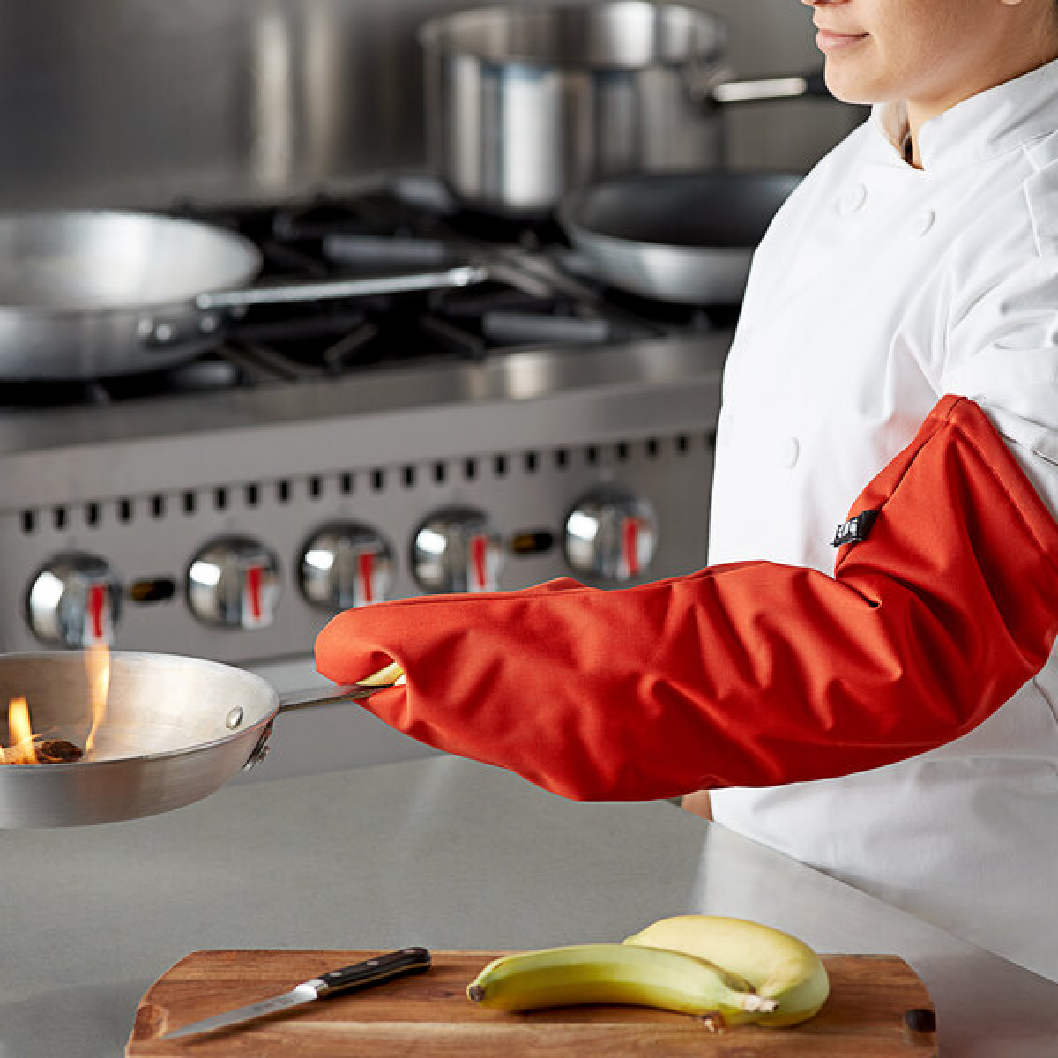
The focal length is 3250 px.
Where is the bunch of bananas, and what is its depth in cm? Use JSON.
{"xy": [669, 972], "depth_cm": 183.4}
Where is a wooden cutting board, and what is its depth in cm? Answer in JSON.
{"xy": [506, 1035], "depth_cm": 181.1}
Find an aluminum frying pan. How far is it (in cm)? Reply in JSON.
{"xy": [676, 231], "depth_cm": 336.4}
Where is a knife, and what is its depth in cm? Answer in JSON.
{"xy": [320, 988], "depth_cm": 184.3}
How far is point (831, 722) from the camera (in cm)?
190.4
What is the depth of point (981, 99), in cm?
212.7
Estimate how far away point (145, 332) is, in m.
2.90
